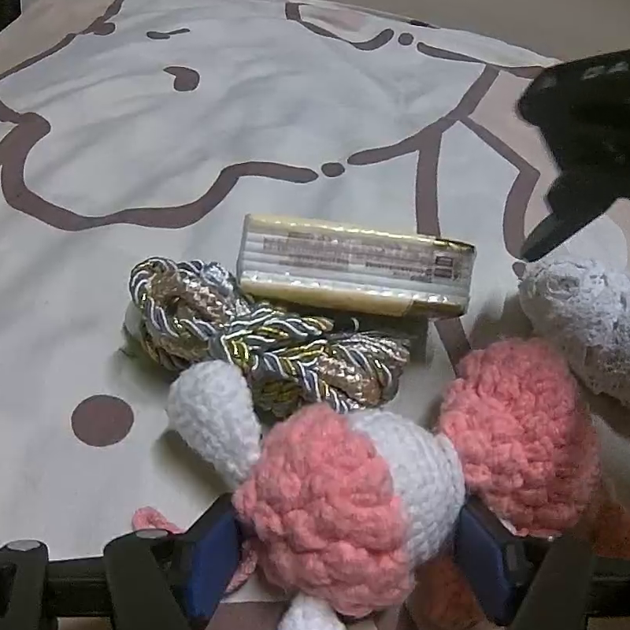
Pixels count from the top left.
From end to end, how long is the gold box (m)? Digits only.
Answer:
0.075
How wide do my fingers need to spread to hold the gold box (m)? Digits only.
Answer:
0.027
